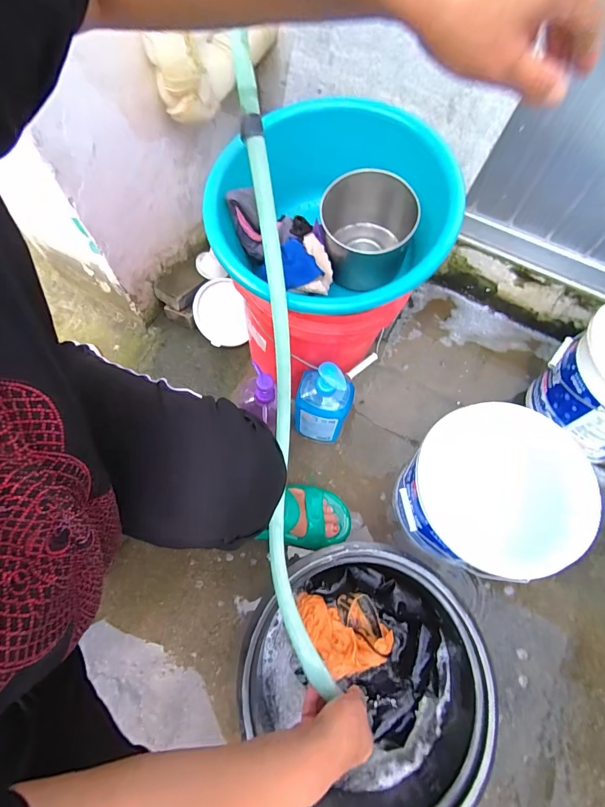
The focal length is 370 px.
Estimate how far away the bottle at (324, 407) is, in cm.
72.8
